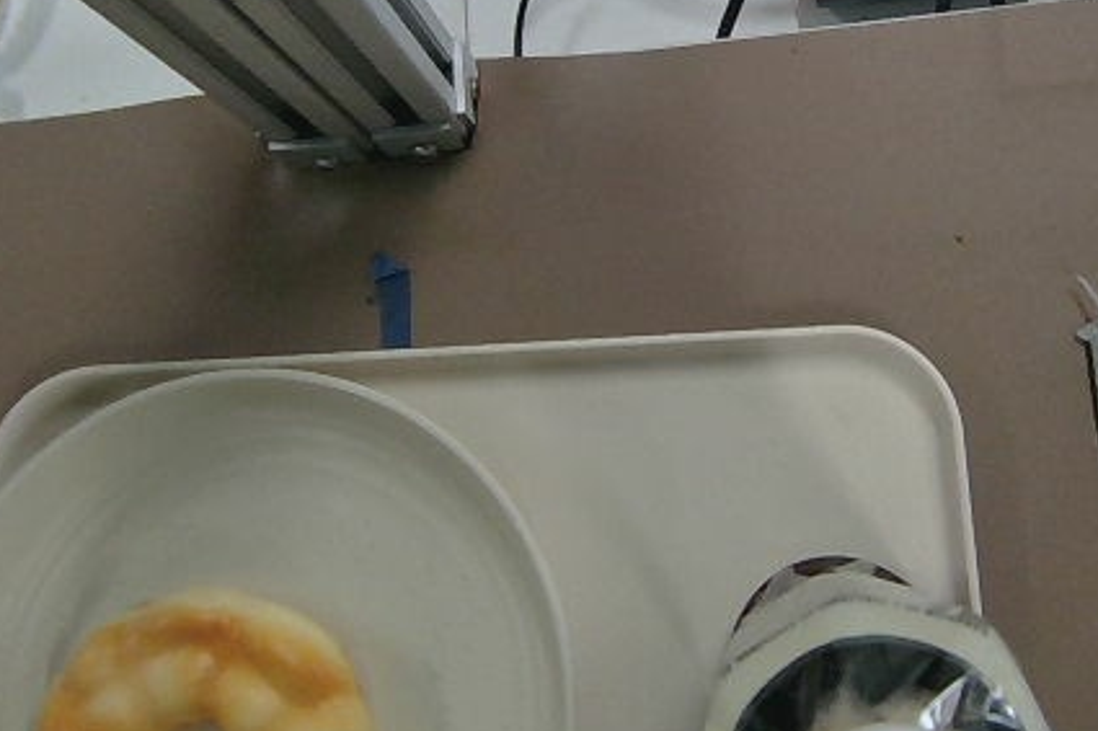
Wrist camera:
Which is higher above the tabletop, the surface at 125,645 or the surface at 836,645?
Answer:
The surface at 836,645 is higher.
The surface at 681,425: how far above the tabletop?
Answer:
Its height is 0.0 cm.
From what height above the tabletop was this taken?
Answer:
It's 38.1 cm up.
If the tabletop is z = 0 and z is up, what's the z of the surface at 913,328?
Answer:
Its height is 0.0 cm.
